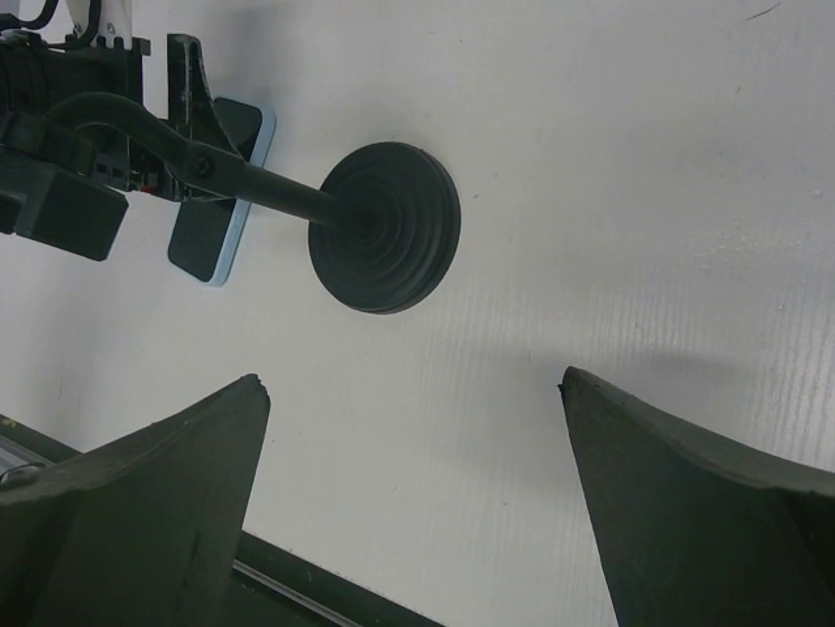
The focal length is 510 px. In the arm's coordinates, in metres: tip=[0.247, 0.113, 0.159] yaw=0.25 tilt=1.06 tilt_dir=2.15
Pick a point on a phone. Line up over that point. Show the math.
Phone: pixel (206, 234)
Spot straight below the gripper: (556, 373)
Gap right in the image ≈ -0.282 m
Gap up in the image ≈ 0.111 m
Image right, in the arm's axes = (cos(yaw), sin(yaw)) = (cos(0.25), sin(0.25)) = (0.969, 0.247)
Image up, in the arm's axes = (-sin(yaw), cos(yaw)) = (-0.247, 0.969)
Move = gap right * image right + gap up * image up = -0.282 * (0.969, 0.247) + 0.111 * (-0.247, 0.969) = (-0.301, 0.038) m
New position = tip + move = (0.247, 0.113) + (-0.301, 0.038) = (-0.054, 0.151) m
Length of the move = sqrt((-0.301)^2 + 0.038^2) = 0.303 m
Lined up to begin with (within 0.02 m)? 0.303 >= 0.02, so no
